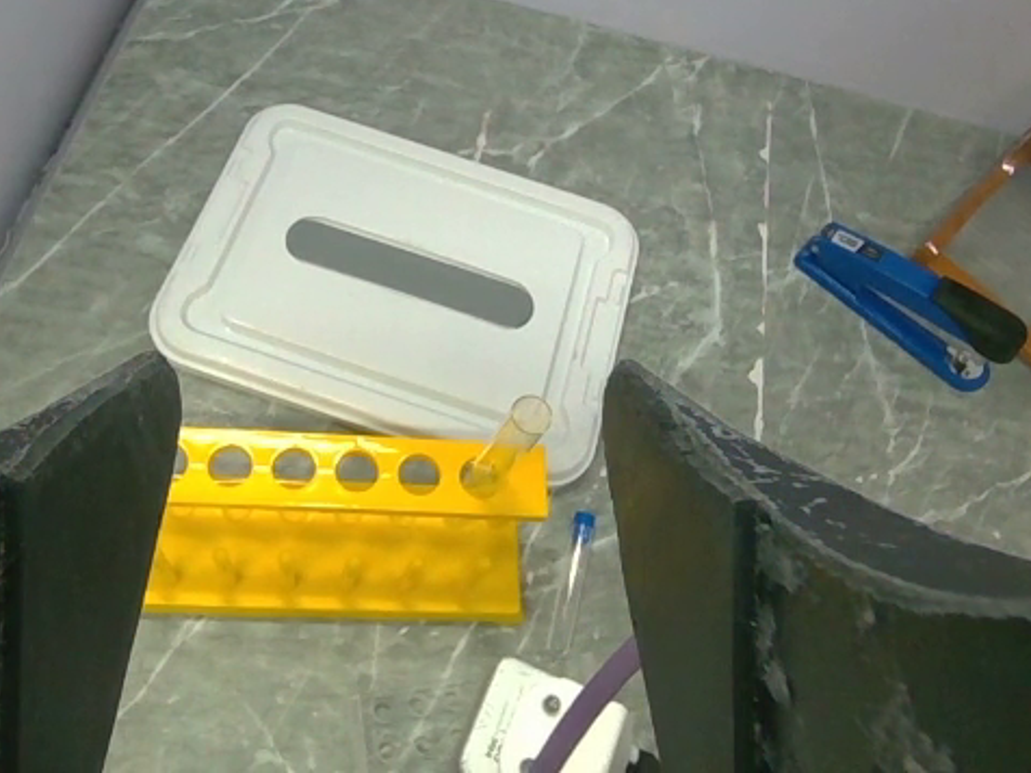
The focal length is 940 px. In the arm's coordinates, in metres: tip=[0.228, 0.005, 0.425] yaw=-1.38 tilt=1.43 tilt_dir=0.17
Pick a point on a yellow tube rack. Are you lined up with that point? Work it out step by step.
Yellow tube rack: at (319, 533)
Going straight down, the gripper lands at: (307, 688)
Gap right in the picture ≈ 0.000 m
Gap up in the picture ≈ 0.078 m
Picture right, in the arm's axes = (cos(yaw), sin(yaw)) = (cos(-1.38), sin(-1.38)) = (0.190, -0.982)
Picture up, in the arm's axes = (-sin(yaw), cos(yaw)) = (0.982, 0.190)
Move = gap right × picture right + gap up × picture up = 0.000 × (0.190, -0.982) + 0.078 × (0.982, 0.190) = (0.077, 0.015) m
Goal = tip + move = (0.228, 0.005) + (0.077, 0.015) = (0.305, 0.020) m
Length of the move = √(0.077² + 0.015²) = 0.078 m
Lined up (within 0.02 m)? 0.078 ≥ 0.02, so no
